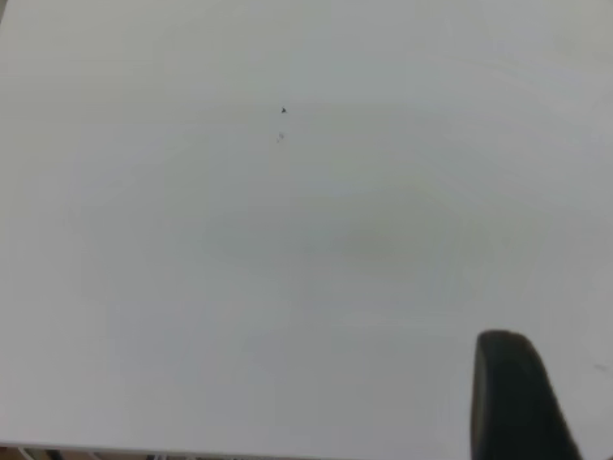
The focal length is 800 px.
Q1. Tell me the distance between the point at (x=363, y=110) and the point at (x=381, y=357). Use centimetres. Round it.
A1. ~18cm

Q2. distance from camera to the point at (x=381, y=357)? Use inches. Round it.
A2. The depth is 19in.

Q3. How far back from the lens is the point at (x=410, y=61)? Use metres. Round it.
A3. It's 0.57m away.

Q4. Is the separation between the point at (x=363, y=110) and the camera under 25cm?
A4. no

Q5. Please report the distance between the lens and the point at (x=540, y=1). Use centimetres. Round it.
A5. It's about 59cm away.

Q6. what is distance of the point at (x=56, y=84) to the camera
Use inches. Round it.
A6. It's about 23in away.

